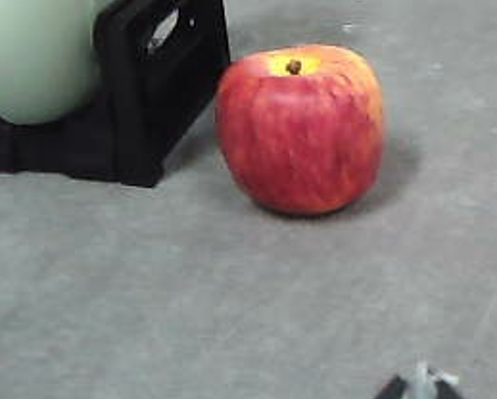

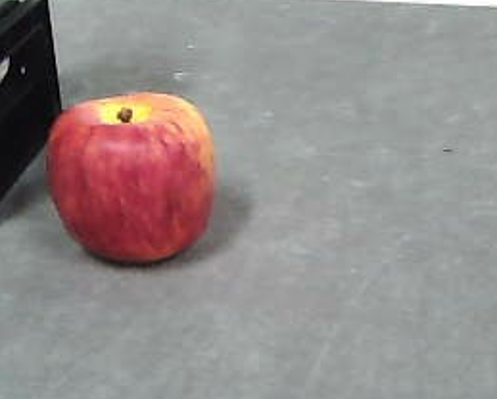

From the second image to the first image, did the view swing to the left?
yes
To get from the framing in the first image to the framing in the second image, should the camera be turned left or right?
right
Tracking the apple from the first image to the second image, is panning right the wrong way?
yes
